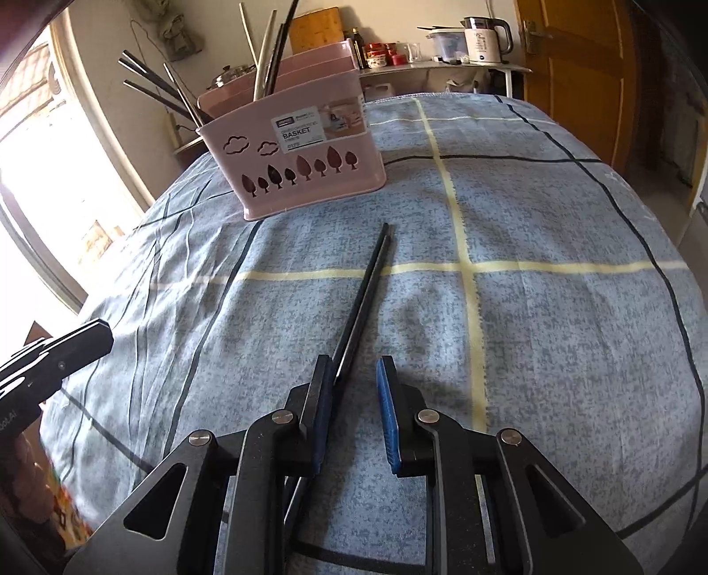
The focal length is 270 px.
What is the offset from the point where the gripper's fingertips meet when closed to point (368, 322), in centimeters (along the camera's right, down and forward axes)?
(0.7, -2.3, 1.5)

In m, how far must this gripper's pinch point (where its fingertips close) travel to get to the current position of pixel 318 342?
0.03

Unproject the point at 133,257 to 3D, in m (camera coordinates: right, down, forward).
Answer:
(-0.322, -0.059, 0.302)

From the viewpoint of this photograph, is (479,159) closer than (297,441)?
No

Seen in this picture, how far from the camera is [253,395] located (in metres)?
0.14

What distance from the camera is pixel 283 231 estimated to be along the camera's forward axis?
0.711ft

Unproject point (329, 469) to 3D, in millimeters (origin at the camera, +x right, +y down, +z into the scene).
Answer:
(-10, 76, 103)

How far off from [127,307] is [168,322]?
0.11m

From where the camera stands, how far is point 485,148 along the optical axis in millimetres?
235

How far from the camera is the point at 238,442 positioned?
0.230ft

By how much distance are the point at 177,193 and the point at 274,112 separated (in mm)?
367

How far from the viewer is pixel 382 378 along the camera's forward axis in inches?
4.12

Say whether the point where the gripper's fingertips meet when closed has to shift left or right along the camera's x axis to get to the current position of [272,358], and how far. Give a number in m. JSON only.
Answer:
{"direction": "left", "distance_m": 0.046}

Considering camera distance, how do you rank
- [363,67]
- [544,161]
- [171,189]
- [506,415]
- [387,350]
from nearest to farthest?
[506,415] < [387,350] < [544,161] < [171,189] < [363,67]

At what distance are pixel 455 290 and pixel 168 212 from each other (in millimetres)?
439

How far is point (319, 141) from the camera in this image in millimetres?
196

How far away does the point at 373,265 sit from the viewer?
16.9 cm

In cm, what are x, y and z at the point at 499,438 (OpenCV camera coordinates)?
(4.4, 4.2, 6.5)

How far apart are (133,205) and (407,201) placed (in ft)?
5.24

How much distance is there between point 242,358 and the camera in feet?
0.50

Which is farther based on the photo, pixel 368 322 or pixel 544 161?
pixel 544 161

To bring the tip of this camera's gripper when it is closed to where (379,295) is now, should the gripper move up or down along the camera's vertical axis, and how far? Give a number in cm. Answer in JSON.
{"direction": "up", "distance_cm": 3.8}

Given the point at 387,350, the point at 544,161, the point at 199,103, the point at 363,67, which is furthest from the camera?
the point at 363,67

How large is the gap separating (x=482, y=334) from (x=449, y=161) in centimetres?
18.7

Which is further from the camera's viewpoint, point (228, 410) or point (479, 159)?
point (479, 159)

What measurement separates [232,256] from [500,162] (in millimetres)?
265

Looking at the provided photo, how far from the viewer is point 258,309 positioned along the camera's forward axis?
17.1 centimetres
